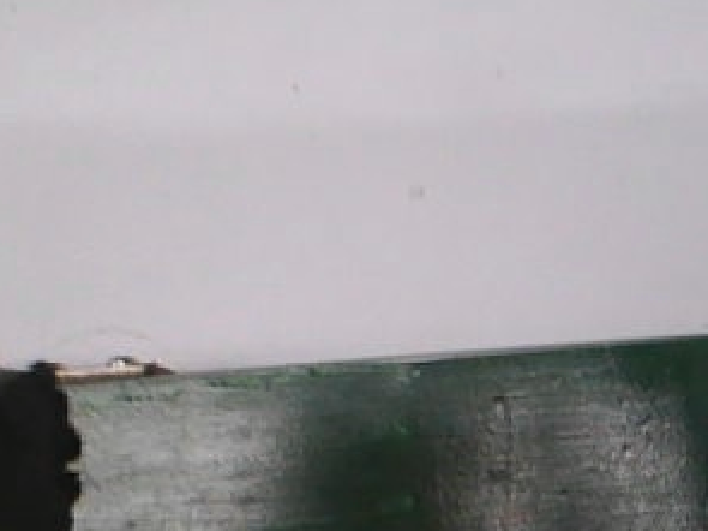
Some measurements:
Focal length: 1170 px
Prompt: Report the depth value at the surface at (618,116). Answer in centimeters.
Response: 33.1 cm.

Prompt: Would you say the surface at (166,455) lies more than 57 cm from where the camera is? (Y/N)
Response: N

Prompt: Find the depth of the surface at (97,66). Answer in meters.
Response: Approximately 0.342 m.

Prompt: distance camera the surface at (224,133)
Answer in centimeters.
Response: Estimated at 33.6 cm.

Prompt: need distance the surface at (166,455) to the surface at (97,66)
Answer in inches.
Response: It's about 5.3 in.

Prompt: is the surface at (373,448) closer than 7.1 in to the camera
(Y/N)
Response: N

